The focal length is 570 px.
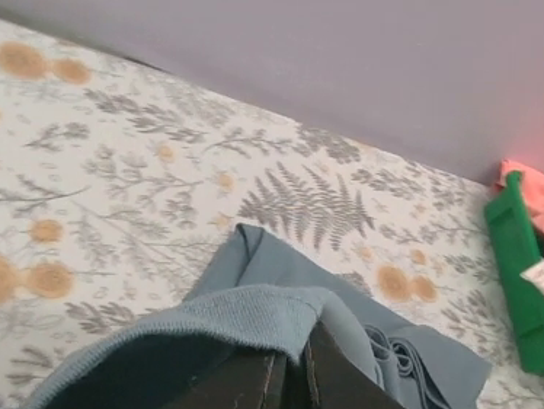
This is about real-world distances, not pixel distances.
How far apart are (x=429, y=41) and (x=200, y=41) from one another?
22.8cm

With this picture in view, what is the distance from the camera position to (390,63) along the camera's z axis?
59.7cm

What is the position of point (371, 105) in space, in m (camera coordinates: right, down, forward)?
(0.111, -0.109, 0.642)

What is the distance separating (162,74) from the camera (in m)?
0.56

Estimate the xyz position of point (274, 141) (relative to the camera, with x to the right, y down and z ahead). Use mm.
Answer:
(3, -62, 584)

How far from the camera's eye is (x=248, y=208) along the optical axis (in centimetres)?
51.7

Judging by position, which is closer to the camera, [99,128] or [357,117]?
[99,128]

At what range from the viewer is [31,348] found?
36.3cm

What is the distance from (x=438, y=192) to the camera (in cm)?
67.9

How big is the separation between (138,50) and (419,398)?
0.41 meters

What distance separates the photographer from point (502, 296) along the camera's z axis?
0.63 m

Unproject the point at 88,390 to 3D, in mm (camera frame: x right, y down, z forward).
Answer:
(-39, 40, 120)

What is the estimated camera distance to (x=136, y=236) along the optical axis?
446mm

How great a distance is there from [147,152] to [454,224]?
36.4cm

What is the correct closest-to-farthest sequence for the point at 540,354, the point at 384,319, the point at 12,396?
the point at 12,396 → the point at 384,319 → the point at 540,354

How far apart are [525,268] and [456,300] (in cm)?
8.9

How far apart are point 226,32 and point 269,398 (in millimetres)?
513

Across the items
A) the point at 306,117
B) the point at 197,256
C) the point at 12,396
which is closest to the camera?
the point at 12,396

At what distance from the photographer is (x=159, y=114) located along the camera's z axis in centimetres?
53.0

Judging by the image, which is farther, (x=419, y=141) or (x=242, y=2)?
(x=419, y=141)

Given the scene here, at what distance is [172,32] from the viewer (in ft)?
1.82

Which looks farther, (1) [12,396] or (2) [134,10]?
(2) [134,10]

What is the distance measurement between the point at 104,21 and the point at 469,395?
47.7 centimetres
